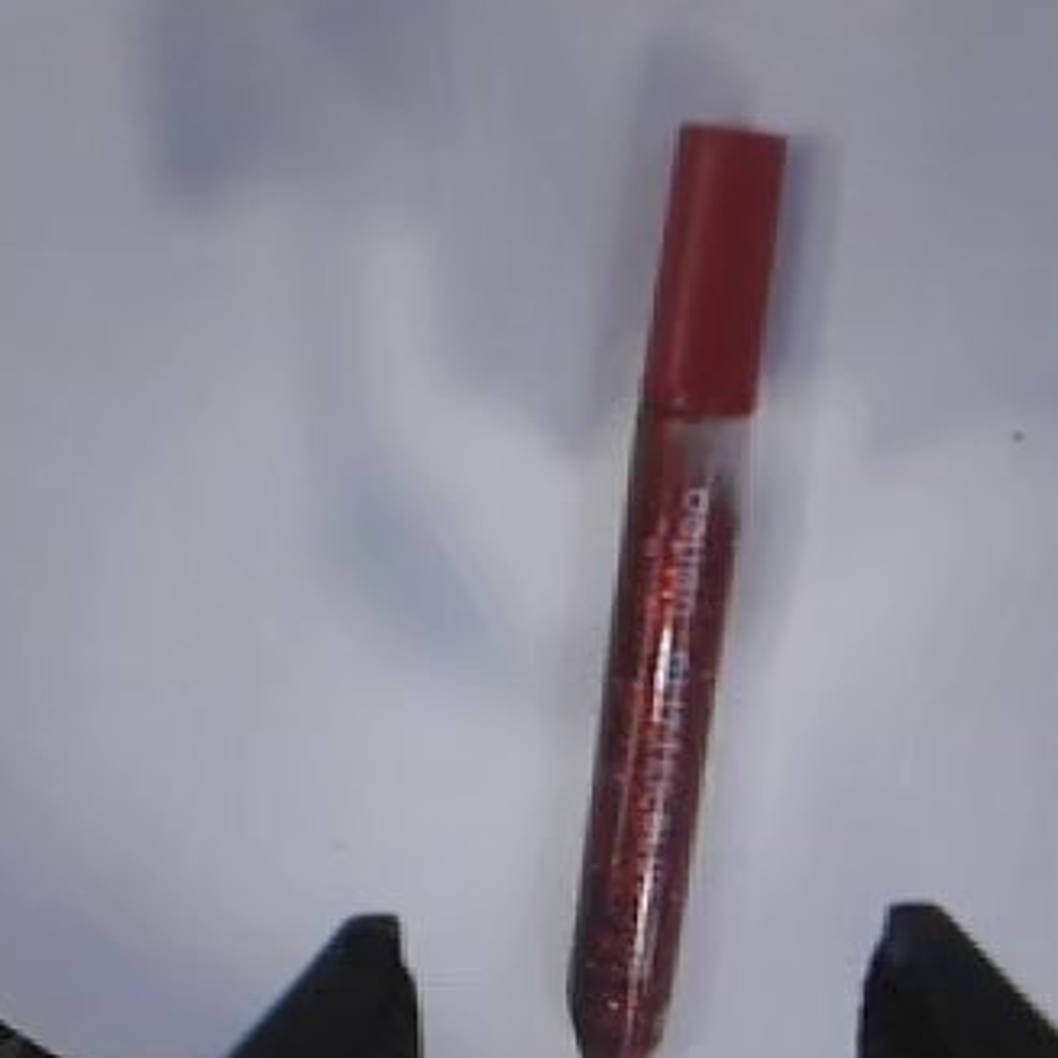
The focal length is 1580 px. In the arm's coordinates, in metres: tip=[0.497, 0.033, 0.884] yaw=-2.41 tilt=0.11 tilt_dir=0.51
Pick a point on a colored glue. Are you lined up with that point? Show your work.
Colored glue: pixel (671, 651)
Spot straight below the gripper: (687, 579)
Gap right in the picture ≈ -0.002 m
Gap up in the picture ≈ -0.010 m
Picture right, in the arm's axes = (cos(yaw), sin(yaw)) = (cos(-2.41), sin(-2.41)) = (-0.744, -0.668)
Picture up, in the arm's axes = (-sin(yaw), cos(yaw)) = (0.668, -0.744)
Move = gap right * picture right + gap up * picture up = -0.002 * (-0.744, -0.668) + (-0.010) * (0.668, -0.744) = (-0.005, 0.009) m
New position = tip + move = (0.497, 0.033) + (-0.005, 0.009) = (0.492, 0.042) m
Distance to move = sqrt((-0.005)^2 + 0.009^2) = 0.010 m
Lined up (within 0.02 m)? 0.010 < 0.02, so yes
